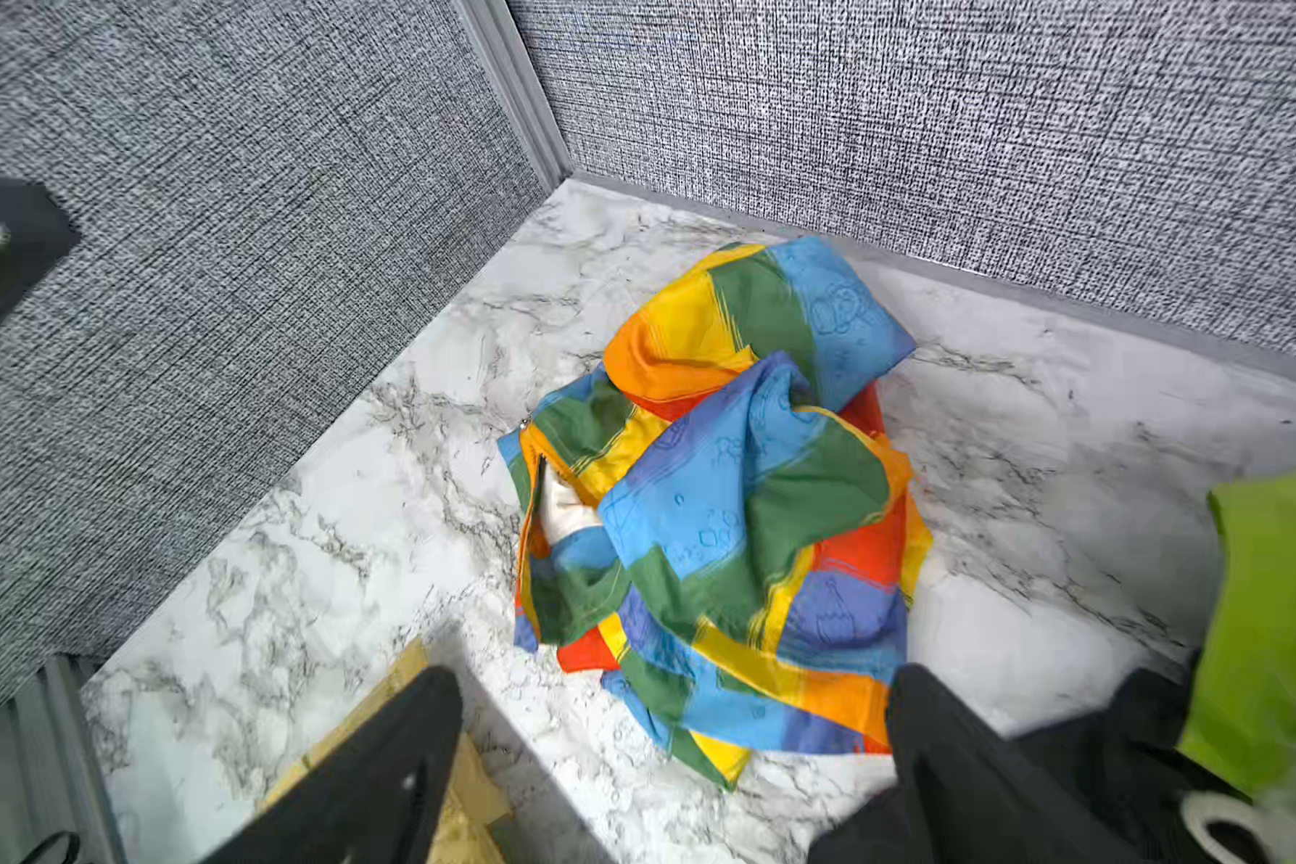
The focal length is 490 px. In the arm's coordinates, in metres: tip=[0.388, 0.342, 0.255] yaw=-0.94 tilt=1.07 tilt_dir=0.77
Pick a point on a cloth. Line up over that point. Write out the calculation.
Cloth: at (736, 578)
Where the gripper would land: (768, 740)
Error right in the image ≈ -0.005 m
Error up in the image ≈ 0.067 m
Image right, in the arm's axes = (cos(yaw), sin(yaw)) = (cos(-0.94), sin(-0.94)) = (0.590, -0.808)
Image up, in the arm's axes = (-sin(yaw), cos(yaw)) = (0.808, 0.590)
Move = error right × image right + error up × image up = -0.005 × (0.590, -0.808) + 0.067 × (0.808, 0.590) = (0.051, 0.044) m
Target = tip + move = (0.388, 0.342) + (0.051, 0.044) = (0.439, 0.386) m
Distance to move = √(0.051² + 0.044²) = 0.067 m
Already lined up (within 0.02 m)? 0.067 ≥ 0.02, so no
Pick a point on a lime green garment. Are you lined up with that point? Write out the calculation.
Lime green garment: at (1254, 705)
Where the gripper would land: (768, 740)
Error right in the image ≈ 0.191 m
Error up in the image ≈ 0.007 m
Image right, in the arm's axes = (cos(yaw), sin(yaw)) = (cos(-0.94), sin(-0.94)) = (0.590, -0.808)
Image up, in the arm's axes = (-sin(yaw), cos(yaw)) = (0.808, 0.590)
Move = error right × image right + error up × image up = 0.191 × (0.590, -0.808) + 0.007 × (0.808, 0.590) = (0.118, -0.150) m
Target = tip + move = (0.388, 0.342) + (0.118, -0.150) = (0.506, 0.192) m
Distance to move = √(0.118² + (-0.150)²) = 0.191 m
Lined up (within 0.02 m)? 0.191 ≥ 0.02, so no
